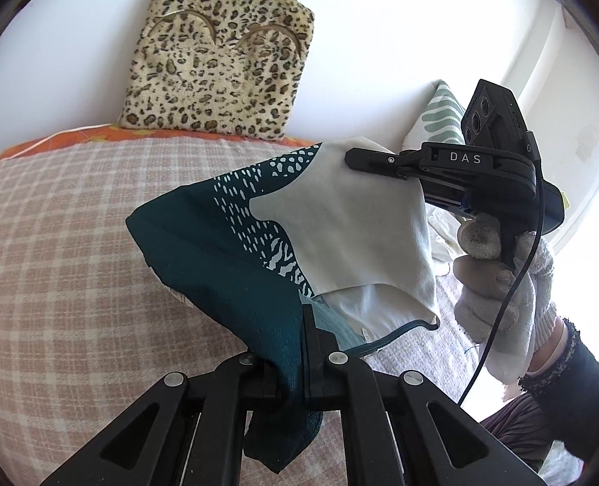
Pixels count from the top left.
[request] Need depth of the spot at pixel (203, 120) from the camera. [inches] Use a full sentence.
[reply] In camera coordinates, the spot at pixel (203, 120) has a depth of 15.9 inches.
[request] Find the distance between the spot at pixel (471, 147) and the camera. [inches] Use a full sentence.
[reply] The distance from the camera to the spot at pixel (471, 147) is 4.4 inches.
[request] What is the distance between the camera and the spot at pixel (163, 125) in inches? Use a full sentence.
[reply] The distance between the camera and the spot at pixel (163, 125) comes out to 14.7 inches.
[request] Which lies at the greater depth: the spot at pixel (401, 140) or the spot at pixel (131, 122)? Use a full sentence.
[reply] Between the spot at pixel (401, 140) and the spot at pixel (131, 122), the more distant from the lens is the spot at pixel (401, 140).
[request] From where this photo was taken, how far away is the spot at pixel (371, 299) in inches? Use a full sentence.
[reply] The distance between the camera and the spot at pixel (371, 299) comes out to 7.9 inches.
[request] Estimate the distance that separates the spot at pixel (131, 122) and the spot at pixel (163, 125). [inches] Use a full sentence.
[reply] The spot at pixel (131, 122) and the spot at pixel (163, 125) are 2.7 inches apart.
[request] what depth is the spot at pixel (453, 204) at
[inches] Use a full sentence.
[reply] The range from the camera to the spot at pixel (453, 204) is 7.0 inches.
